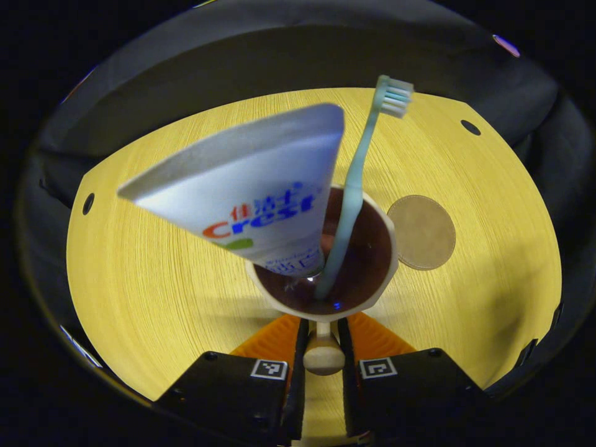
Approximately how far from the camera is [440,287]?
0.606ft

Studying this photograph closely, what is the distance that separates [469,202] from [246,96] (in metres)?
0.432

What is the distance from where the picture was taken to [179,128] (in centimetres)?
28.9

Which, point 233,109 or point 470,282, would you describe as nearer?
point 470,282

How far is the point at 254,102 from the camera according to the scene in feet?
0.951

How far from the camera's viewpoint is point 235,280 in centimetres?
21.2

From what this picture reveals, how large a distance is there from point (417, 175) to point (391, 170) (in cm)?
4.3

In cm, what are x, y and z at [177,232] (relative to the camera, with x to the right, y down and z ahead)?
(-16.9, 1.3, 24.2)

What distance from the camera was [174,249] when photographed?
0.235 m

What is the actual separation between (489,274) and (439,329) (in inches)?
5.11

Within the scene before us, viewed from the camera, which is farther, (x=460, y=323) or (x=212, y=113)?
(x=212, y=113)

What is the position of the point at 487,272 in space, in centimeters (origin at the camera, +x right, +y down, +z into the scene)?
(27.4, 8.3, 18.2)

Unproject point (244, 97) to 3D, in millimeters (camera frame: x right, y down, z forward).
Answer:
(-105, -256, 283)

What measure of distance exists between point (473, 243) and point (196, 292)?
1.259 feet

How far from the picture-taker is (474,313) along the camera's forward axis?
0.535 ft

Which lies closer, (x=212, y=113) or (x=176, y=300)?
(x=176, y=300)

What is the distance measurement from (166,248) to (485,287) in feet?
1.528

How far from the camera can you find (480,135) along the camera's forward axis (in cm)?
27.6

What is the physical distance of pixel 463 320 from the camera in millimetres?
162

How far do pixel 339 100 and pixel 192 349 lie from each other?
19.63 inches

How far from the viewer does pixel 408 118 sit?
29.2cm
